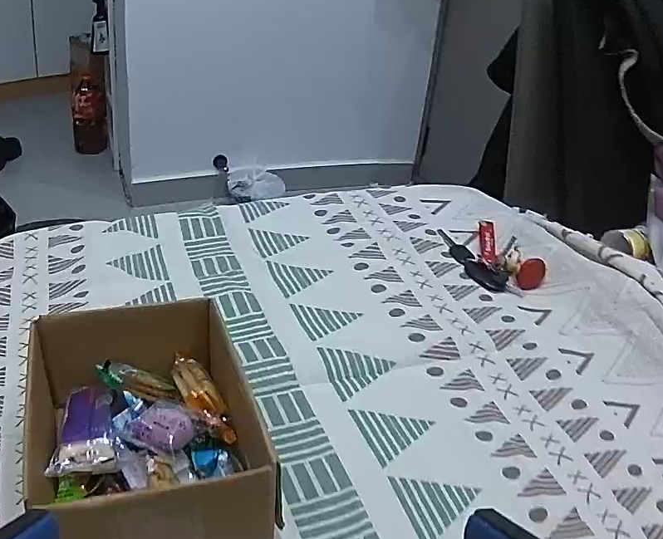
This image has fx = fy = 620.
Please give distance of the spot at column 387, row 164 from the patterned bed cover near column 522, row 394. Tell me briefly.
Around 155.0 cm, point to point.

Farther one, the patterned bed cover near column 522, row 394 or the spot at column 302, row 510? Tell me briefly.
The patterned bed cover near column 522, row 394, it's more distant.

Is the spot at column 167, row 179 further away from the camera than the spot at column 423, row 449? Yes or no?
yes

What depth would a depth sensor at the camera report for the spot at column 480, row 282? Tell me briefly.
Depth: 75.9 cm.

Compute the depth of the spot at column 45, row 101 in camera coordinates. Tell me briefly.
Close to 251.6 cm.

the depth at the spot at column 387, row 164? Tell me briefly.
Close to 207.5 cm.

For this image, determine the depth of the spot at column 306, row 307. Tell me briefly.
The camera is 68.0 cm from the spot at column 306, row 307.

